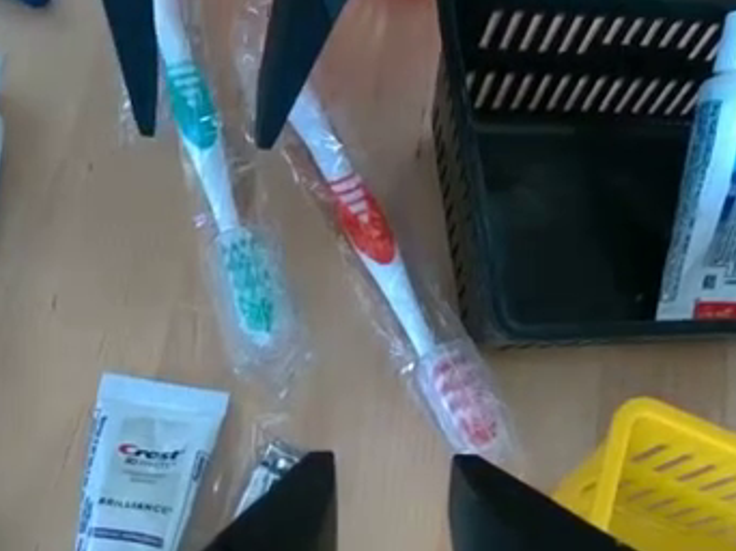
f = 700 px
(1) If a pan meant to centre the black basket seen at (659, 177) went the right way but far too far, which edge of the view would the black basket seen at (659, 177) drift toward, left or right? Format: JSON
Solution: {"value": "left"}
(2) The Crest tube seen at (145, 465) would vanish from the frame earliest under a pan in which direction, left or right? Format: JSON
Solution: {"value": "right"}
